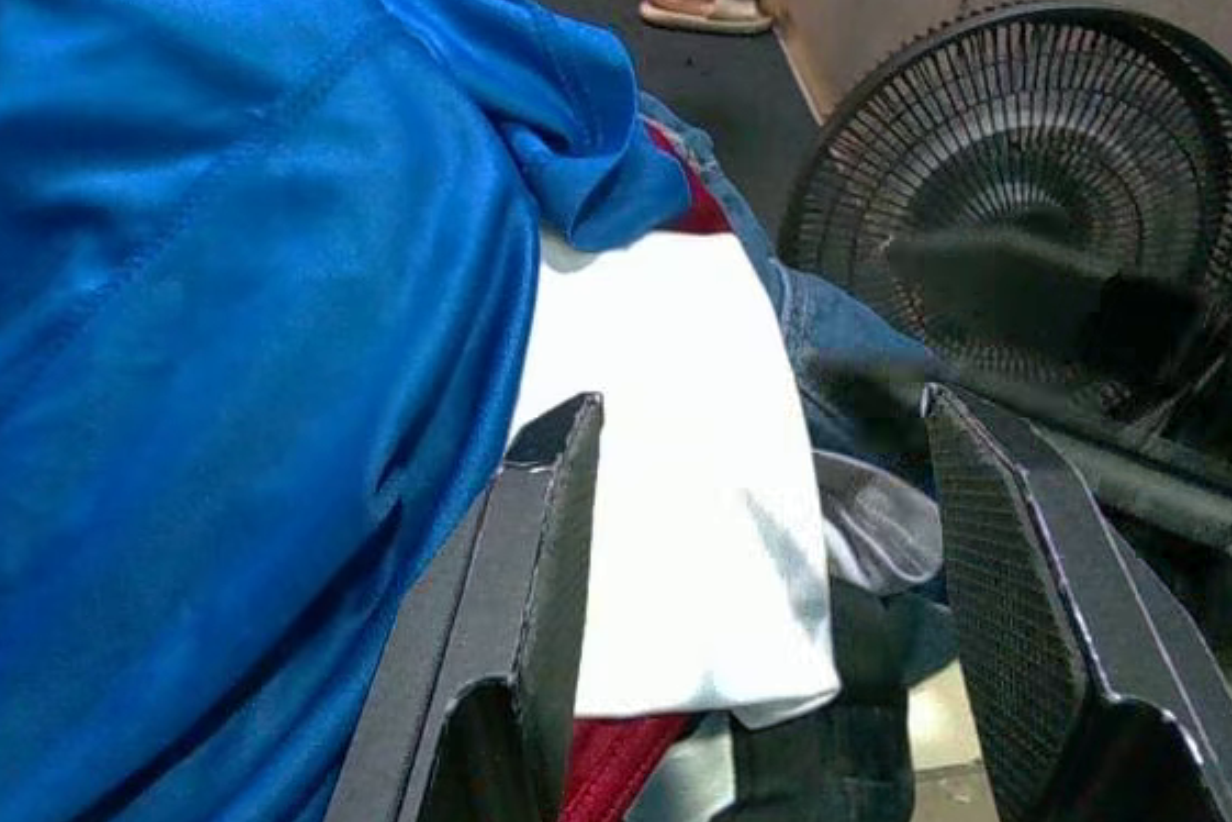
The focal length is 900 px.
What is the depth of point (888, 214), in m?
0.603
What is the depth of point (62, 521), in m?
0.149
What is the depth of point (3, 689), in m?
0.139
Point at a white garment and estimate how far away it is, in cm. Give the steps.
Pixel: (675, 464)
Endpoints: (617, 251), (721, 708)
Apparent size = sqrt((721 - 617)^2 + (708 - 251)^2) = 469 px
True size: about 11.0 cm
Depth = focal length * true size / apparent size = 900 * 11.0 / 469 = 21.1 cm
